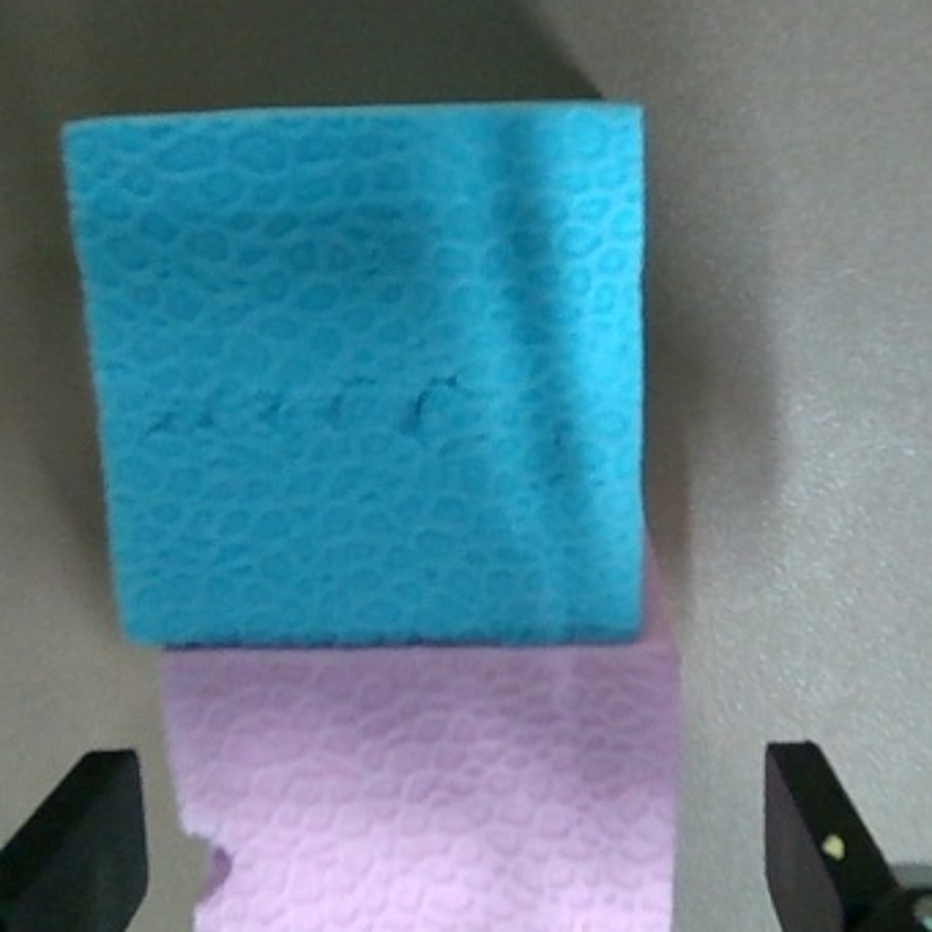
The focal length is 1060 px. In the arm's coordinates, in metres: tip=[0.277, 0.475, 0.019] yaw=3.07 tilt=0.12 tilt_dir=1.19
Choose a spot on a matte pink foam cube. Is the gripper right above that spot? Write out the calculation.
Matte pink foam cube: pixel (438, 821)
Where the gripper would land: (456, 758)
Error right in the picture ≈ 0.002 m
Error up in the picture ≈ 0.013 m (measured in the arm's xy plane; from this camera angle, the point appears below the landing spot)
Picture right, in the arm's axes = (cos(yaw), sin(yaw)) = (cos(3.07), sin(3.07)) = (-0.997, 0.072)
Picture up, in the arm's axes = (-sin(yaw), cos(yaw)) = (-0.072, -0.997)
Move = error right × picture right + error up × picture up = 0.002 × (-0.997, 0.072) + 0.013 × (-0.072, -0.997) = (-0.003, -0.013) m
New position = tip + move = (0.277, 0.475) + (-0.003, -0.013) = (0.274, 0.462) m
Distance to move = √((-0.003)² + (-0.013)²) = 0.013 m
Lined up (within 0.02 m)? 0.013 < 0.02, so yes
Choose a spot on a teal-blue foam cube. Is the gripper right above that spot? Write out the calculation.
Teal-blue foam cube: pixel (364, 370)
Where the gripper would land: (456, 758)
Error right in the picture ≈ -0.005 m
Error up in the picture ≈ 0.069 m
Picture right, in the arm's axes = (cos(yaw), sin(yaw)) = (cos(3.07), sin(3.07)) = (-0.997, 0.072)
Picture up, in the arm's axes = (-sin(yaw), cos(yaw)) = (-0.072, -0.997)
Move = error right × picture right + error up × picture up = -0.005 × (-0.997, 0.072) + 0.069 × (-0.072, -0.997) = (0.000, -0.069) m
New position = tip + move = (0.277, 0.475) + (0.000, -0.069) = (0.277, 0.406) m
Distance to move = √(0.000² + (-0.069)²) = 0.069 m
Lined up (within 0.02 m)? 0.069 ≥ 0.02, so no
